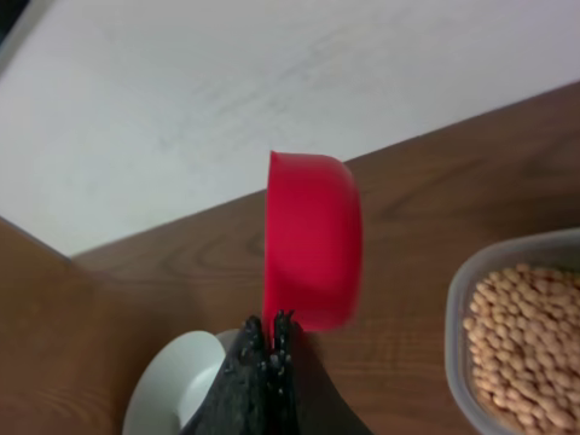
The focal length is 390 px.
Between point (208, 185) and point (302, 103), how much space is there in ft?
0.764

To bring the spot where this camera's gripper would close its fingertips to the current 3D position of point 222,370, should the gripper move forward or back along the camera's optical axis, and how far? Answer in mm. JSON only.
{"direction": "back", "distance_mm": 17}

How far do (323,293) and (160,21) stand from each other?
1.372 feet

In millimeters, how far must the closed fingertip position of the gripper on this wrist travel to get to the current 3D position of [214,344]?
265

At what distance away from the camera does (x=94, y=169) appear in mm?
664

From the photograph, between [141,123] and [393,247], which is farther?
[141,123]

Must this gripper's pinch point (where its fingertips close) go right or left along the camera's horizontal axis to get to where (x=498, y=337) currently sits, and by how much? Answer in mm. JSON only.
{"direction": "right", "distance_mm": 121}

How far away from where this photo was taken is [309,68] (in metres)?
0.426

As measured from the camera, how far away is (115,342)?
0.594 meters

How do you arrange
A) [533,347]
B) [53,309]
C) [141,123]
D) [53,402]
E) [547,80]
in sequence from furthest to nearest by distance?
[53,309]
[53,402]
[141,123]
[547,80]
[533,347]

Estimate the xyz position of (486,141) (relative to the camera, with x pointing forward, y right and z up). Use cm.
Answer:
(39.9, 19.2, 7.4)

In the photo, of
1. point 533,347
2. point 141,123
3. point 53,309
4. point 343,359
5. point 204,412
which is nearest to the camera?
point 204,412

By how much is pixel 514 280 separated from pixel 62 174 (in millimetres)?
733

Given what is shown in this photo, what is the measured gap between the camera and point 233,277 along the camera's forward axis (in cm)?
51.2

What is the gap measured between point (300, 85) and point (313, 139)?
79 mm

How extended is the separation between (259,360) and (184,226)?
641 millimetres

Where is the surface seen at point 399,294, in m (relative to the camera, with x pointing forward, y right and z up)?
(0.352, 0.095, -0.067)

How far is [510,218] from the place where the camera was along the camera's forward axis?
334 millimetres

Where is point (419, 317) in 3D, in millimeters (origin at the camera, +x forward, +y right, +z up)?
(328, 105, -81)

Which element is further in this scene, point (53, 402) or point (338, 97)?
point (53, 402)

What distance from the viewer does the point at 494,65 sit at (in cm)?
38.6

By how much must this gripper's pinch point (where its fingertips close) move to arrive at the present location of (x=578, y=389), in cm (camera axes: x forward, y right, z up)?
(10.2, 14.4, -4.8)

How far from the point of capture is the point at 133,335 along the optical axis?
577mm

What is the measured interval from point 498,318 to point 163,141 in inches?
19.11

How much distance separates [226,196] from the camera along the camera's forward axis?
637 millimetres

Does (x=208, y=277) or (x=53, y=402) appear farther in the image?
(x=53, y=402)

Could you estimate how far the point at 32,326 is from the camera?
0.861 m
